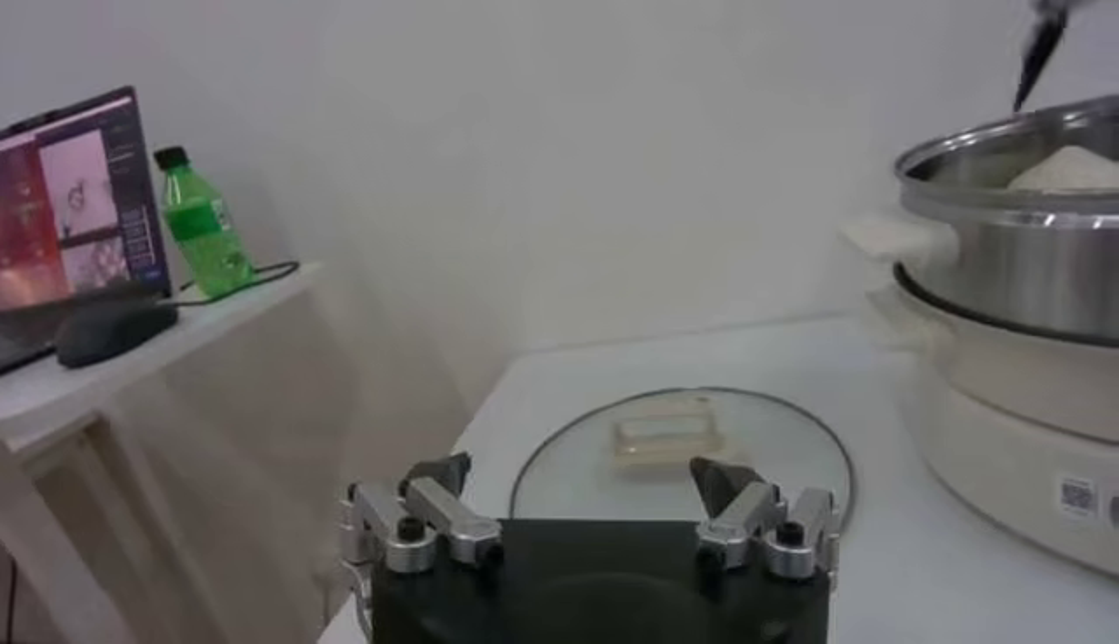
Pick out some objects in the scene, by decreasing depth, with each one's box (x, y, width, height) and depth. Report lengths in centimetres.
laptop: [0, 88, 170, 285], 73.5 cm
green plastic bottle: [154, 147, 100, 151], 62.5 cm
black computer mouse: [56, 301, 122, 67], 50.5 cm
glass pot lid: [509, 388, 346, 135], 48.4 cm
white electric cooker: [456, 318, 663, 326], 35.8 cm
white electric cooker: [869, 275, 250, 299], 32.2 cm
metal steamer pot: [844, 96, 275, 250], 27.8 cm

